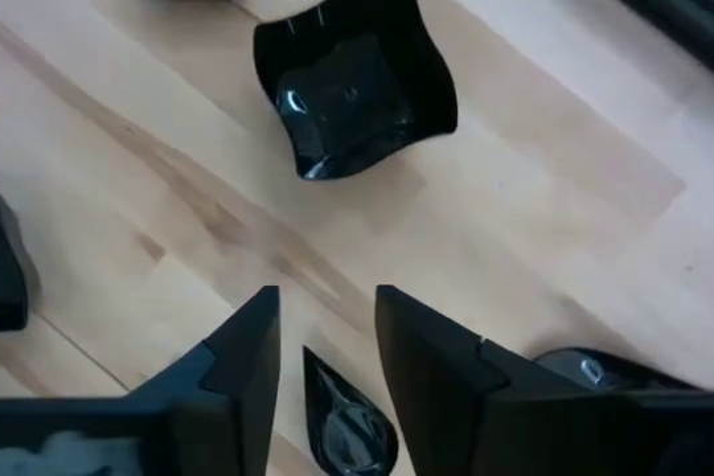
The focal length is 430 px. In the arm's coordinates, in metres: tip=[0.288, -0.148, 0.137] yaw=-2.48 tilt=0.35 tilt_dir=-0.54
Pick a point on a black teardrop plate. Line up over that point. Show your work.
Black teardrop plate: at (353, 436)
Going straight down, the gripper lands at: (348, 257)
Error right in the picture ≈ 0.004 m
Error up in the picture ≈ -0.103 m
Picture right, in the arm's axes = (cos(yaw), sin(yaw)) = (cos(-2.48), sin(-2.48)) = (-0.789, -0.614)
Picture up, in the arm's axes = (-sin(yaw), cos(yaw)) = (0.614, -0.789)
Move = error right × picture right + error up × picture up = 0.004 × (-0.789, -0.614) + (-0.103) × (0.614, -0.789) = (-0.066, 0.079) m
Target = tip + move = (0.288, -0.148) + (-0.066, 0.079) = (0.222, -0.069) m
Length of the move = √((-0.066)² + 0.079²) = 0.103 m
Lined up before the move (within 0.02 m)? 0.103 ≥ 0.02, so no
